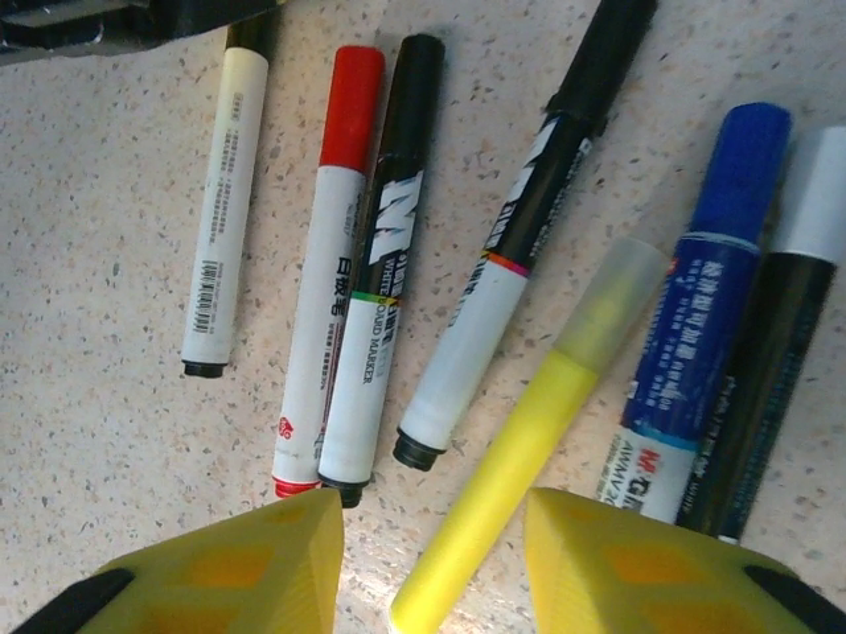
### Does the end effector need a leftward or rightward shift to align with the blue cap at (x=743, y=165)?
Right

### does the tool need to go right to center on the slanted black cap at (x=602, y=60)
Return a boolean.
True

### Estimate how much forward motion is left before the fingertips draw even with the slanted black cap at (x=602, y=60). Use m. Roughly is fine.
0.09 meters

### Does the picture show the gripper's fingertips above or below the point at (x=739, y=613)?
Above

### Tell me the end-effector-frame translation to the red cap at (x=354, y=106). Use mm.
24 millimeters to the left; 61 millimeters up; 109 millimeters forward

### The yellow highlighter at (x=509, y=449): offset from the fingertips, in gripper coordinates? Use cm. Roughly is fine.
2 centimeters to the right; 2 centimeters down; 4 centimeters forward

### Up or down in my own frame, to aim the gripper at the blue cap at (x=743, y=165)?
Up

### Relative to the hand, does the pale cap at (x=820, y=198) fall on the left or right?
Right

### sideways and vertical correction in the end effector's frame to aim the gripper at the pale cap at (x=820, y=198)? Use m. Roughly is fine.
0.09 meters to the right; 0.05 meters up

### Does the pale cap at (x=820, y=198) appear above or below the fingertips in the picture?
Above

